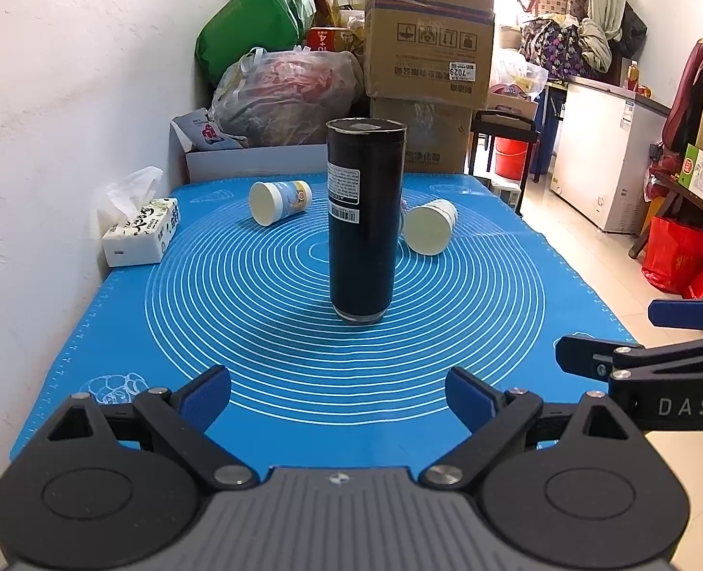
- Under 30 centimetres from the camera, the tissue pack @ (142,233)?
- no
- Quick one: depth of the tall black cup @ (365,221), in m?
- about 0.299 metres
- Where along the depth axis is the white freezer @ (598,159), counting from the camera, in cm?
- about 162.8 centimetres
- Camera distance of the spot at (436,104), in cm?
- about 74.1 centimetres
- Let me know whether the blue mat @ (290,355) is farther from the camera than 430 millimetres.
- no
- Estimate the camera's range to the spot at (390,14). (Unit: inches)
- about 21.8 inches
